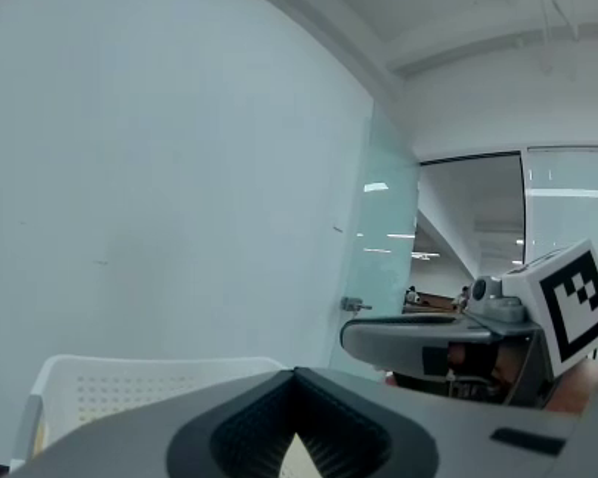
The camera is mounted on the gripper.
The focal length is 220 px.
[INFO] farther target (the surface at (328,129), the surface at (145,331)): surface at (328,129)
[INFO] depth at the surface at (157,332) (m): 0.66
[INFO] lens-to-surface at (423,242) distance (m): 4.90
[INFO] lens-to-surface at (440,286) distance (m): 4.94
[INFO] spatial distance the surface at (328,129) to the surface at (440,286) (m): 5.32
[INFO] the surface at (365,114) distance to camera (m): 1.47
